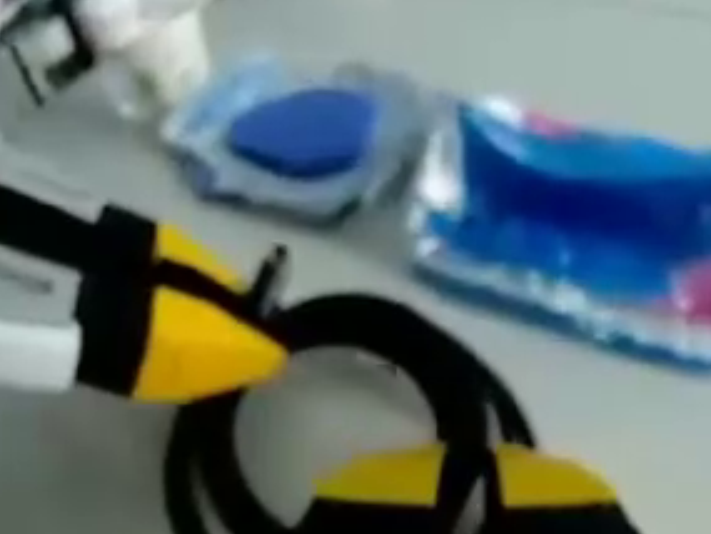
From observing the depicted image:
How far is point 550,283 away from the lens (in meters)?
0.174

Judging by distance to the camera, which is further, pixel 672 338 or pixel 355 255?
pixel 355 255

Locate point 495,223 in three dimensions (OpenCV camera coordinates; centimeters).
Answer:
(5.4, -1.7, 19.9)

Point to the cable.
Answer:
[387, 338]

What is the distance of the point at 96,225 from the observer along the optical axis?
0.160 m

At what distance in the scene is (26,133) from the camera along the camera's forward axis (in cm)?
56.2

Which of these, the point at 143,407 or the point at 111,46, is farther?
the point at 111,46

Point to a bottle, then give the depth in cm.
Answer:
(138, 43), 33.4 cm

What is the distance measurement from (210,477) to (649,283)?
157 millimetres

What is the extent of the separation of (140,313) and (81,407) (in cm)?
11.7

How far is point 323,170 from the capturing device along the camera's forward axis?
0.877 ft

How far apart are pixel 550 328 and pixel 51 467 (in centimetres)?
21.0

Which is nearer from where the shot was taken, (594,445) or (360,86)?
(594,445)

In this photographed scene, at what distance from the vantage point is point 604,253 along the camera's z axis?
173 millimetres

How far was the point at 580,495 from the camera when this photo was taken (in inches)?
3.28

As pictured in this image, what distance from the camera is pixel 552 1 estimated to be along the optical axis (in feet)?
1.265

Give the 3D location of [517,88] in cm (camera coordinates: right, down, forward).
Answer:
(9.4, -10.6, 29.1)

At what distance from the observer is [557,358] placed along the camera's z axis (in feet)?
0.528

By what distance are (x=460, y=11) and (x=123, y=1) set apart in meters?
0.291
